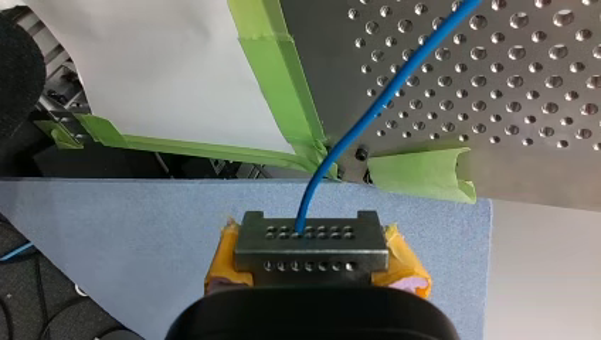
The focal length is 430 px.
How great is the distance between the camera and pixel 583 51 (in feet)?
0.73

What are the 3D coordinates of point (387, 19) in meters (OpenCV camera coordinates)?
(0.050, -0.096, 0.252)

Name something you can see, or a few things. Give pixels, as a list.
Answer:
- blue cable (369,118)

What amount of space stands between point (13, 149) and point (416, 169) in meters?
0.59

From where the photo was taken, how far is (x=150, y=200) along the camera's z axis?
496 mm

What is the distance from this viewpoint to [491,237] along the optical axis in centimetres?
39.9

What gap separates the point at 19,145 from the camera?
0.63m

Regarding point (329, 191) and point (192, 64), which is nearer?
point (192, 64)

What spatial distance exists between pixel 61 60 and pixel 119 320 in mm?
534

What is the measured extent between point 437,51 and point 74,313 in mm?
770

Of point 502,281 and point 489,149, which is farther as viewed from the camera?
point 502,281

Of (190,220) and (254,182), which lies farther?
(190,220)

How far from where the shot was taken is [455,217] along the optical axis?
0.39m

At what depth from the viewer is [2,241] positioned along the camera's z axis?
644 millimetres

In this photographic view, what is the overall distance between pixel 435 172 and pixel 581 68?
118 mm

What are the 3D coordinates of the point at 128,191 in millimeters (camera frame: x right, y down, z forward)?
(-202, 12, 496)

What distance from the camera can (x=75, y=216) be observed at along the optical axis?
568mm

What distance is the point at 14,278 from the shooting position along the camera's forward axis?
25.99 inches
